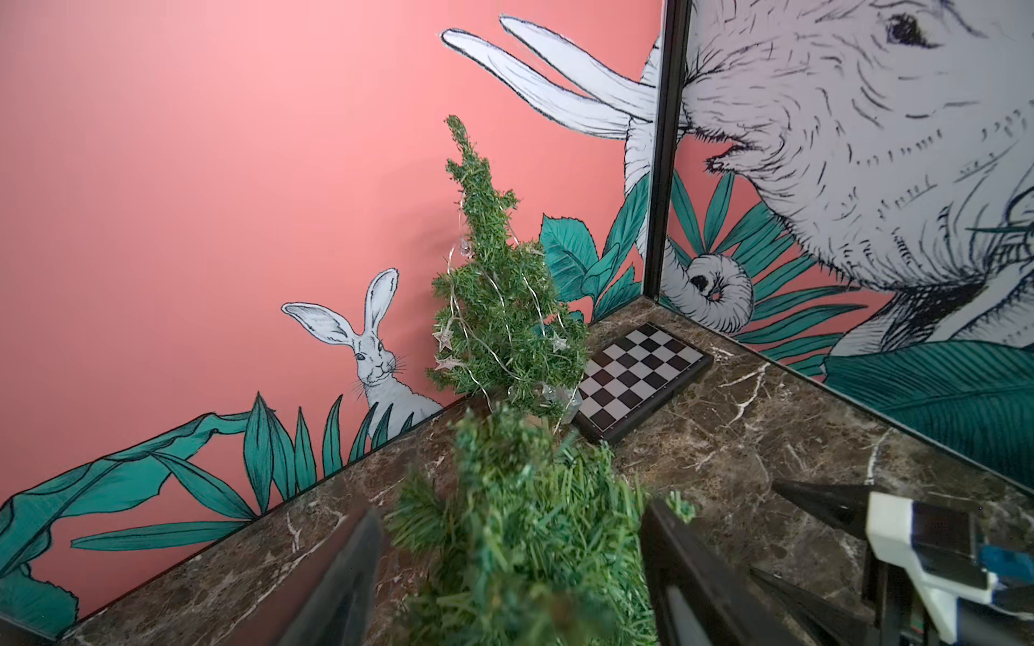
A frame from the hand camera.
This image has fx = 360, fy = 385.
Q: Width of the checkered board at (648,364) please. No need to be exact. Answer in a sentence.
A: The real-world width of the checkered board at (648,364) is close to 15 cm.
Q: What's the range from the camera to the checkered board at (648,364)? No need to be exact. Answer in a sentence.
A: The camera is separated from the checkered board at (648,364) by 67 cm.
